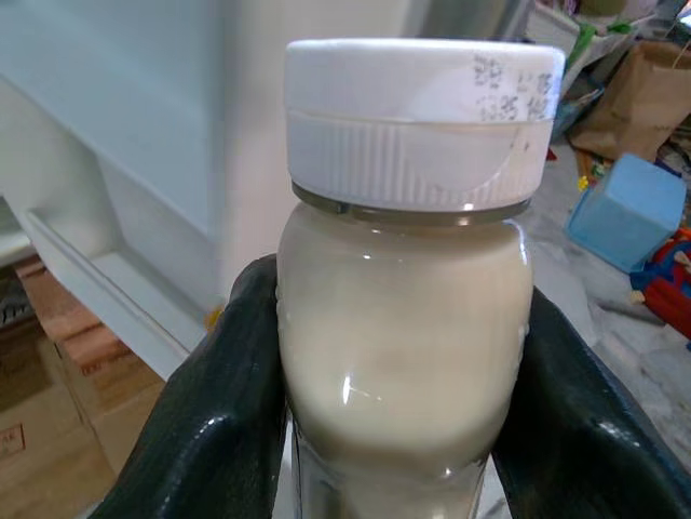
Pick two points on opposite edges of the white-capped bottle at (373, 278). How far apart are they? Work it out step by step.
Actual span ≈ 3.9 cm
Edges: (279, 275), (531, 285)
Span in pixels = √((531 - 279)² + (285 - 275)²) = 252 px
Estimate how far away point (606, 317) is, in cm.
109.9
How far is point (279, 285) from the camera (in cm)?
7.0
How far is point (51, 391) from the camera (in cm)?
80.0
